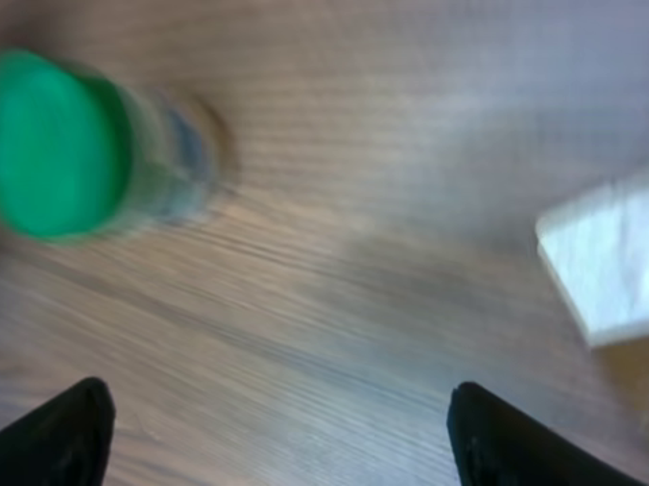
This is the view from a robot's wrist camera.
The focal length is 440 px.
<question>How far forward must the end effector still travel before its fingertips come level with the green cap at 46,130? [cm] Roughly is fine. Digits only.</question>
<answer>8</answer>
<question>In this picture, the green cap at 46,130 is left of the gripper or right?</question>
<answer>left</answer>
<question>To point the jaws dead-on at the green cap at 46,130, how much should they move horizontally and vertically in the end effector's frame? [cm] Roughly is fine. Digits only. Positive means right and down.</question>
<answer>(-8, -4)</answer>
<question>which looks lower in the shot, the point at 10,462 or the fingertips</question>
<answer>the point at 10,462</answer>
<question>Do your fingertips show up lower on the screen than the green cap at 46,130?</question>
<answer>yes</answer>
